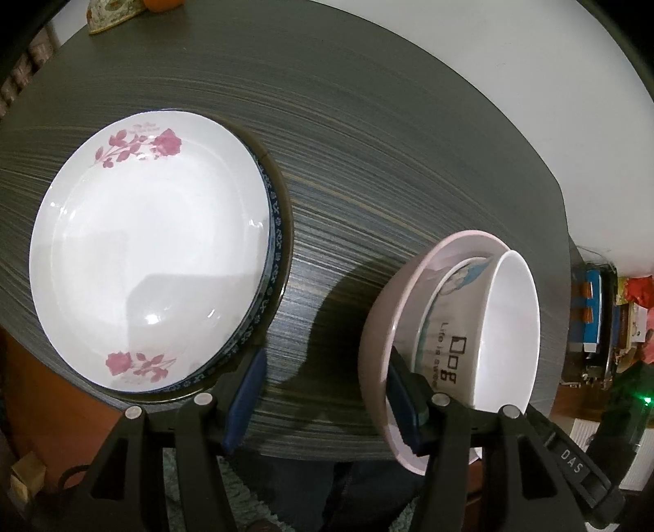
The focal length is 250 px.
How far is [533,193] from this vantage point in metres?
0.315

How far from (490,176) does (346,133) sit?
213 millimetres

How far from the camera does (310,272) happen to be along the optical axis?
0.170 meters

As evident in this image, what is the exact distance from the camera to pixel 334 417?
16.8 cm

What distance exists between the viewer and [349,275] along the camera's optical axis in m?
0.180

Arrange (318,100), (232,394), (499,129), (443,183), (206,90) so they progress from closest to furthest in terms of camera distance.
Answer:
(232,394), (206,90), (318,100), (443,183), (499,129)

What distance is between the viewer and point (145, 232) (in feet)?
0.415

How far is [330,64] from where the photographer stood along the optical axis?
0.191 m

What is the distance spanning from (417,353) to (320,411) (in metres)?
0.091

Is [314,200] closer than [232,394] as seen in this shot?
No

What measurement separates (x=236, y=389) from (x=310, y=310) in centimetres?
9.2

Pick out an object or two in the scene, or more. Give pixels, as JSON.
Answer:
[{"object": "pink bowl", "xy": [374, 340]}, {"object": "white bowl", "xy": [511, 327]}, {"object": "blue-patterned plate", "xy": [278, 242]}]

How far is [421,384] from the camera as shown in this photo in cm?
8.6

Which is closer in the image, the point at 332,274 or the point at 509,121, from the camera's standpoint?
the point at 332,274

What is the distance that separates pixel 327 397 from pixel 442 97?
1.234 feet

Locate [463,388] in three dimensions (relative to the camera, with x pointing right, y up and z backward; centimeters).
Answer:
(5.7, -4.3, -8.5)

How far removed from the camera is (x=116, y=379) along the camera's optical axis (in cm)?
10.6

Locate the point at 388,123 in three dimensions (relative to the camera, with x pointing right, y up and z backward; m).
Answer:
(0.064, 0.154, -0.206)
